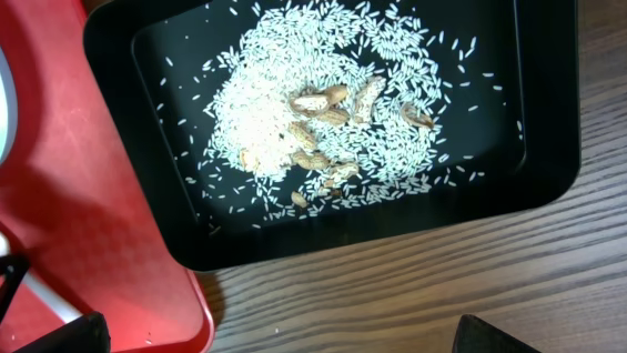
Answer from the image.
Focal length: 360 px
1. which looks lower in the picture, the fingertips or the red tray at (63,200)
The fingertips are lower in the picture.
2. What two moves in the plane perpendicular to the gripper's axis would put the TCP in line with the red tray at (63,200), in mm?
The alignment correction needed for the red tray at (63,200) in the end effector's frame is 188 mm left and 57 mm down.
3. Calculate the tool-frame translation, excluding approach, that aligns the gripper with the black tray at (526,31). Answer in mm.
The gripper should go 146 mm right and 74 mm up.
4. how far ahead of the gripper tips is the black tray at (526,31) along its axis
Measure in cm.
Approximately 16.5 cm.
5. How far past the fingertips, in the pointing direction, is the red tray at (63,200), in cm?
The red tray at (63,200): 20.6 cm.
